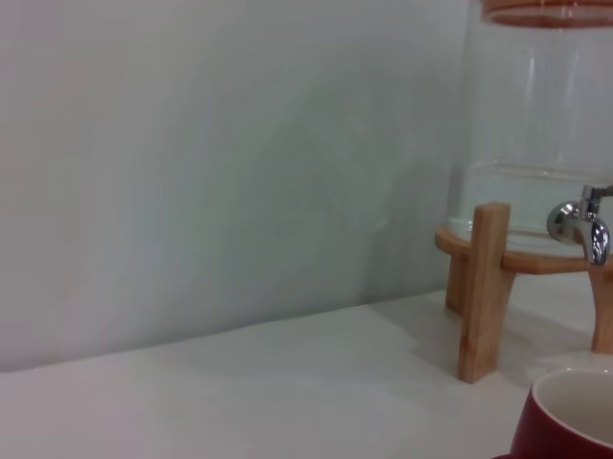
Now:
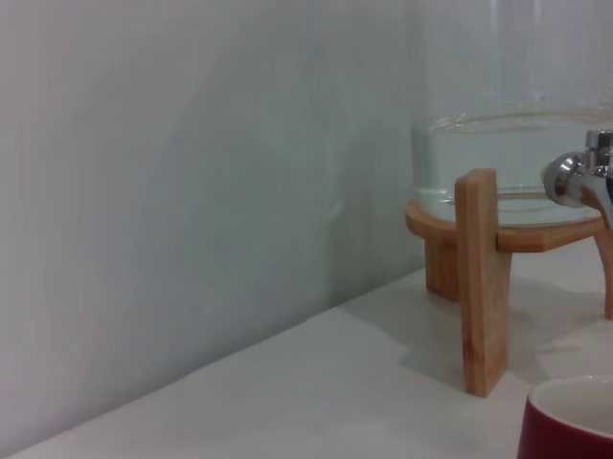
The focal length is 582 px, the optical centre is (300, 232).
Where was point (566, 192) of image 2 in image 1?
[562, 231]
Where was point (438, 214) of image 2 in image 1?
[461, 236]
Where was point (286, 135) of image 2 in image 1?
[350, 154]
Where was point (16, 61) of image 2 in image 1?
[165, 64]
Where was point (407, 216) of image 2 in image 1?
[436, 234]
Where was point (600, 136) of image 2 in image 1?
[593, 190]
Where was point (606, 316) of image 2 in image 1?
[592, 349]
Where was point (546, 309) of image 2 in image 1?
[542, 336]
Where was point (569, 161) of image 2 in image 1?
[568, 207]
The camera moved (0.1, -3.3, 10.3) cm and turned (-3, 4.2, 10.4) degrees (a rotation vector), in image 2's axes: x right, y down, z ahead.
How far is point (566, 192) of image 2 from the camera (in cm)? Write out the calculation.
Match in image 1: (562, 231)
Lens distortion: small
With the camera's turn undone = (562, 231) rotated by (3, -4.2, -10.4) degrees = (506, 159)
Parallax in x = 506 − 566 = -60 px
Pixels from centre = 506 − 300 = 206 px
Depth = (focal length × move right − pixels from centre × move ahead) / parallax = (582 × 0.1 − 206 × 10.3) / (-60) = (58.2 − 2121.8) / (-60) = -2063.6 / (-60) = 34.4 cm
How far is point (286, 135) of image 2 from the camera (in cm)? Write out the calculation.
Match in image 1: (350, 154)
Lens distortion: small
With the camera's turn undone = (350, 154) rotated by (3, -4.2, -10.4) degrees = (290, 119)
Parallax in y = 119 − 135 = -16 px
Pixels from centre = 119 − 232 = -113 px
Depth = (focal length × move down − pixels from centre × move ahead) / parallax = (582 × (-3.3) − (-113) × 10.3) / (-16) = (-1920.6 − (-1163.9)) / (-16) = -756.7 / (-16) = 47.3 cm
